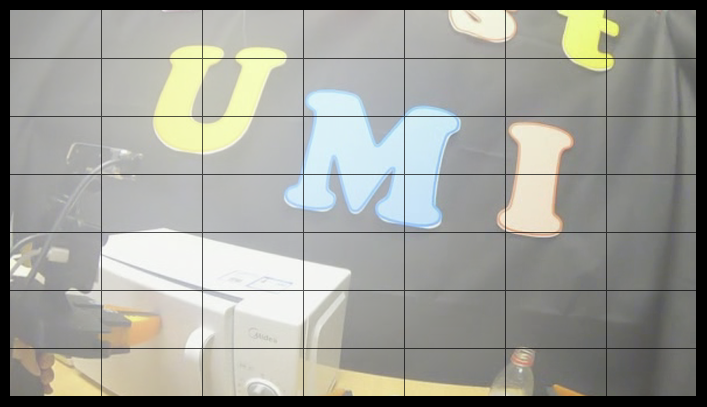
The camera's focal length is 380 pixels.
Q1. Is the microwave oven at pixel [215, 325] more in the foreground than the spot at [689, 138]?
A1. Yes.

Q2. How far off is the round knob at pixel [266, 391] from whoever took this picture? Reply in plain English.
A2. It's 364 millimetres away.

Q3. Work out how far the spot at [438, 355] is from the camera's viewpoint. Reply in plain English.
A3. 794 millimetres from the camera.

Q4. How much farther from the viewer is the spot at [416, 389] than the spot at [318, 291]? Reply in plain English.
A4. About 144 millimetres.

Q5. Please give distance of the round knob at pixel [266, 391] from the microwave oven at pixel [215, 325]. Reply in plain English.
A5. Close to 100 millimetres.

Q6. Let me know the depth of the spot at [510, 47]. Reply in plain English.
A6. Looks like 831 millimetres.

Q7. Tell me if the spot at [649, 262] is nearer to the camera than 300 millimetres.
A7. No.

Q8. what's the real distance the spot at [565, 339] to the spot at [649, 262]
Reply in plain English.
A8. Somewhere around 301 millimetres.

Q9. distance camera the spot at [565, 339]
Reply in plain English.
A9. The spot at [565, 339] sits about 730 millimetres away.

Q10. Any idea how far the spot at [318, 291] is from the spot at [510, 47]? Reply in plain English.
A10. Just about 814 millimetres.

